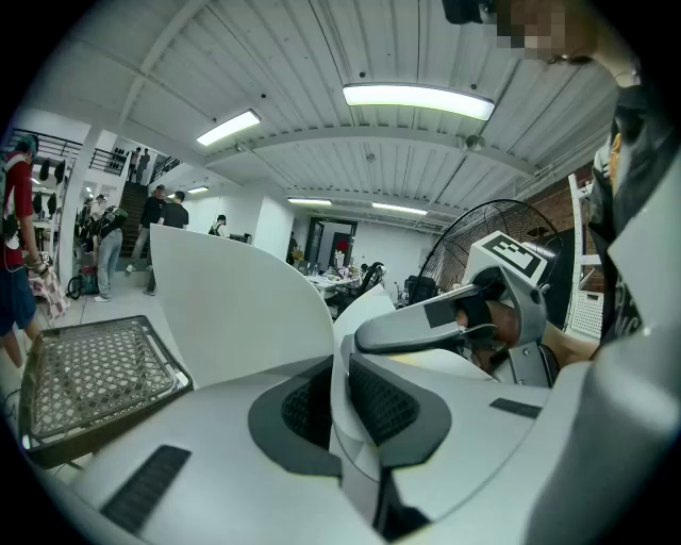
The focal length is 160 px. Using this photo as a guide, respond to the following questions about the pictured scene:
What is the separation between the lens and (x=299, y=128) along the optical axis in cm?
182.1

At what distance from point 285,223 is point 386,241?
126.54 inches

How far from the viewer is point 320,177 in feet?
10.953

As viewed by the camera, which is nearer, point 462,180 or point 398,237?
point 462,180

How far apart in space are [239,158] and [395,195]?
3.547 m

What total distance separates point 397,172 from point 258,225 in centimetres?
337.5

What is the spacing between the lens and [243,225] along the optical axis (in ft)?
12.330

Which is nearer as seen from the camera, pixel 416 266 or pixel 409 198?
pixel 409 198

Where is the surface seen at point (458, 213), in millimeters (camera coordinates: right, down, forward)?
(2652, -1458, 3144)

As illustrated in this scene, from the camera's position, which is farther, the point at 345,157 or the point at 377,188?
the point at 377,188

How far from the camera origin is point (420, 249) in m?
4.701

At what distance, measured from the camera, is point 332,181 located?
3.468m

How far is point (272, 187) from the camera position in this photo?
3.818 meters

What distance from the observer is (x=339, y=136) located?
5.656 feet

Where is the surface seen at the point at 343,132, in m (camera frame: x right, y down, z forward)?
(-0.002, -1.893, 1.711)

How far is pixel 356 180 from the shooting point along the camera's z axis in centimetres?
318.9

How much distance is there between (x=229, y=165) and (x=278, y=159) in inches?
53.85

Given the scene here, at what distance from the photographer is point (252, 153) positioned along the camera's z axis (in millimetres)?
2228

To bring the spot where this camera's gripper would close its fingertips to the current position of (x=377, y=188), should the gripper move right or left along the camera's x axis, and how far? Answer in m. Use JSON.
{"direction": "right", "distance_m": 0.764}

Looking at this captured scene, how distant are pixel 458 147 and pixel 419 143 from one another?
0.464 metres

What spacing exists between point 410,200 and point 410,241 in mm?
1597

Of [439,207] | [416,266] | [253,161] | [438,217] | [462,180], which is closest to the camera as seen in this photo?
[462,180]

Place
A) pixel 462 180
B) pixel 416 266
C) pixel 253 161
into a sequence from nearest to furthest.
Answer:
pixel 462 180
pixel 253 161
pixel 416 266

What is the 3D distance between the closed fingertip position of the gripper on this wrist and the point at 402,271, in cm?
510.4

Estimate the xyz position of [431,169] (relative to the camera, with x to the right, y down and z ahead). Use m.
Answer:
(1.456, -1.765, 2.196)

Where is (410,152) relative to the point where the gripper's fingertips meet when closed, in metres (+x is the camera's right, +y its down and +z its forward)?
(0.986, -1.896, 1.851)
